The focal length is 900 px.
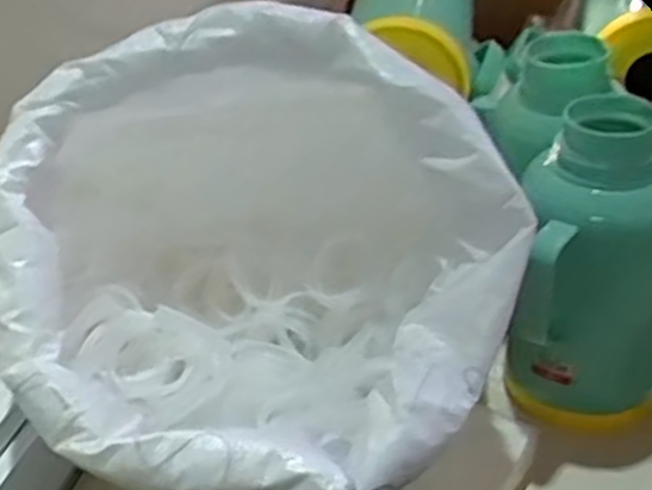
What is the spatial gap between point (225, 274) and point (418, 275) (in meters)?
0.16

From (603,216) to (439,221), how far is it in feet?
0.46

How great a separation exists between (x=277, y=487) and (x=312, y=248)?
234mm

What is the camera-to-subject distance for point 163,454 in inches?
21.40

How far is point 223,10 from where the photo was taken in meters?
0.67

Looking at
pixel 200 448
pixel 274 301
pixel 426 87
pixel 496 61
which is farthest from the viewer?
pixel 496 61

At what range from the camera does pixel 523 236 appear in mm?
615

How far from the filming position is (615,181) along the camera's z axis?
67.1cm

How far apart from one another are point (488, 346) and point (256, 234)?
22.2cm

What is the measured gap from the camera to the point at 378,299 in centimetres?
70.5

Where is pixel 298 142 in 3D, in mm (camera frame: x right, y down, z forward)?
(-21, -79, 695)

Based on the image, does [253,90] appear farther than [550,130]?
No

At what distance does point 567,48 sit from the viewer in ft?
2.66

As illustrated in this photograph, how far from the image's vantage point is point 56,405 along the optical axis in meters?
0.55

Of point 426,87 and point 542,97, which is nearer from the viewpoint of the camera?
point 426,87

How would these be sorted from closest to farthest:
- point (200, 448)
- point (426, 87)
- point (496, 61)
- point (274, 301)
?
point (200, 448) → point (426, 87) → point (274, 301) → point (496, 61)

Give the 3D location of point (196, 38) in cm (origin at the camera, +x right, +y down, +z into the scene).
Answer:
(-9.5, -15.0, 66.0)

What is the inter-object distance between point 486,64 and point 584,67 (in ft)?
0.91

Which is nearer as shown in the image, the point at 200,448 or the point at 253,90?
the point at 200,448

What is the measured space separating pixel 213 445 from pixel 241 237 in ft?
0.74

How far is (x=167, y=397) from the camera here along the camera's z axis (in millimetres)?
644

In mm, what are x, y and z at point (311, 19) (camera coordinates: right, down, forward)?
(-10, -161, 650)

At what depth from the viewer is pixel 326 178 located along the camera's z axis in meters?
0.69
